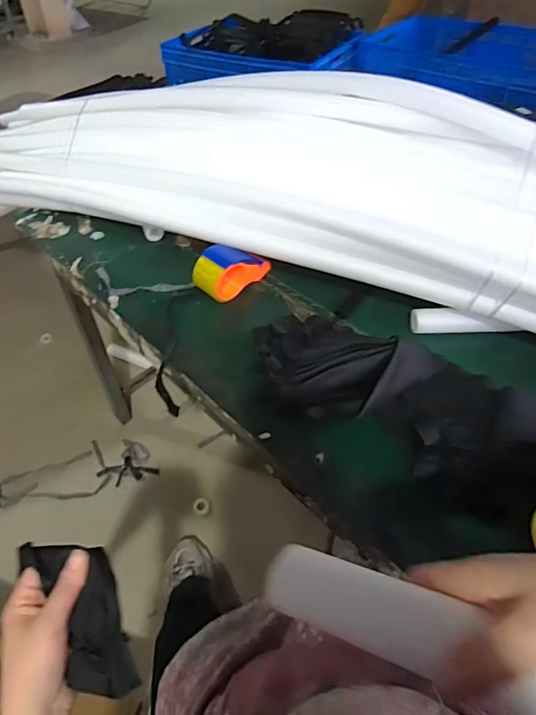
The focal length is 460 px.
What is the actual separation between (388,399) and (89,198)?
0.796 m

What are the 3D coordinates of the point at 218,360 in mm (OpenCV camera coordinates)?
(-93, 1, 834)

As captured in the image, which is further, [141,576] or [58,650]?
[141,576]

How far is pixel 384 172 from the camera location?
831mm

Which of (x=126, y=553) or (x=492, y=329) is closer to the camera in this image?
(x=492, y=329)

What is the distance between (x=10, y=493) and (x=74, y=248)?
2.835ft

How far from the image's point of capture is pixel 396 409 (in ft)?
2.392

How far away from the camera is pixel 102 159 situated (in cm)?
101.5

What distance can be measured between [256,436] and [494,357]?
43.0cm

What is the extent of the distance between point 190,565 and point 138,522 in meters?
0.250

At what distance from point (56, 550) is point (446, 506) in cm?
49.1

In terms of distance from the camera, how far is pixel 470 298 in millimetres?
773

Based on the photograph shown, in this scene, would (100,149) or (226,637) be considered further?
(100,149)

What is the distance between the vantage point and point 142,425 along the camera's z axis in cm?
161.3

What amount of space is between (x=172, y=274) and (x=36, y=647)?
2.341 ft

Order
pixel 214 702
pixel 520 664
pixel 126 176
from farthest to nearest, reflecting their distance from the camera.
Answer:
pixel 126 176, pixel 214 702, pixel 520 664

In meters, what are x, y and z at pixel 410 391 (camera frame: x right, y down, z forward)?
(0.211, 0.044, 0.744)

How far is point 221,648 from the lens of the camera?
29.46 inches

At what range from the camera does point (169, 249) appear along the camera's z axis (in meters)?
1.023

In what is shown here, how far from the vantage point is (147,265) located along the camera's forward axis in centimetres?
98.0

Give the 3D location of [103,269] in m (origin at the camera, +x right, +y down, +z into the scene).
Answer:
(-0.366, -0.199, 0.965)

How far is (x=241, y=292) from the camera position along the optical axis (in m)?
0.925

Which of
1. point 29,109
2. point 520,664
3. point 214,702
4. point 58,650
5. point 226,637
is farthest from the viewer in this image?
point 29,109
